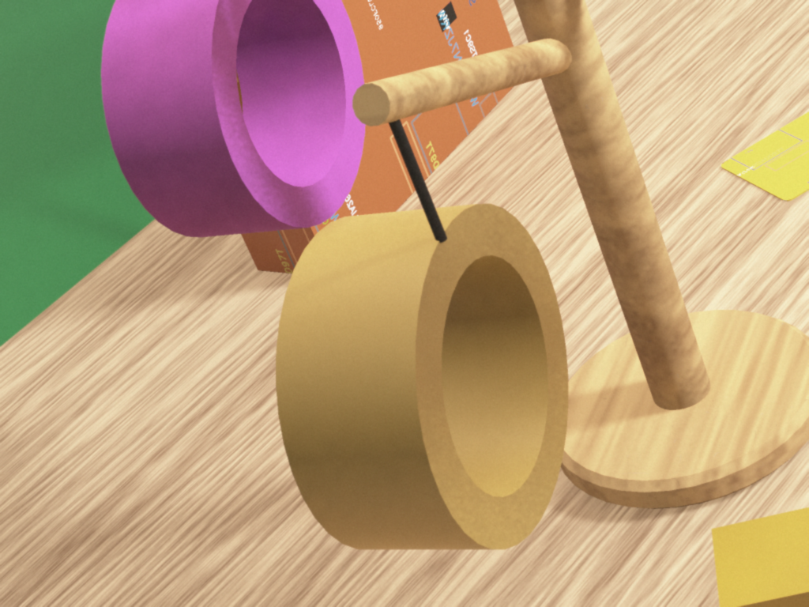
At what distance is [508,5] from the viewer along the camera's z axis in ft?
3.67

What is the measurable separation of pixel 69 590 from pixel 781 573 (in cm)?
32.2

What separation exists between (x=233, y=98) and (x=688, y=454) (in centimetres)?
21.0

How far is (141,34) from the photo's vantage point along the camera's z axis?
27.00 inches

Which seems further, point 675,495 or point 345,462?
point 675,495

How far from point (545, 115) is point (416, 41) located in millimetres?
80

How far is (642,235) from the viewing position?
690 mm

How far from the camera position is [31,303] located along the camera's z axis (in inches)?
112.18

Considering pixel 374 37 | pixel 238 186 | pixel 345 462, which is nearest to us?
pixel 345 462

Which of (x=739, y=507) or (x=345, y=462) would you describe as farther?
(x=739, y=507)

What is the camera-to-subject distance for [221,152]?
676 millimetres

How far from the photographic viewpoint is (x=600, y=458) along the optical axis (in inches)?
28.45

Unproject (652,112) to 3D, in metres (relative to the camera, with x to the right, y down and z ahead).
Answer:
(0.123, -0.095, 0.956)

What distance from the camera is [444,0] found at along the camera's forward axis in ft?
3.21

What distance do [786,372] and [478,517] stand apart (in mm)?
189

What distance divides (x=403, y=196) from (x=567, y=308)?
156 millimetres

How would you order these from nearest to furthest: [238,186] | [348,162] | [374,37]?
[238,186]
[348,162]
[374,37]

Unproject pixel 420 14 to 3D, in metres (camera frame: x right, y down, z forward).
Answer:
(0.008, -0.145, 0.965)

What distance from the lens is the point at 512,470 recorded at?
62.6 centimetres

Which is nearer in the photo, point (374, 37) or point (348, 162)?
point (348, 162)

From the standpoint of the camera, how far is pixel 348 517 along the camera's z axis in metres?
0.59

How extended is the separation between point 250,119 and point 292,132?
0.86 inches

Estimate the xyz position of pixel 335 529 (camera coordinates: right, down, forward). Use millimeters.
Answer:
(-21, 70, 598)
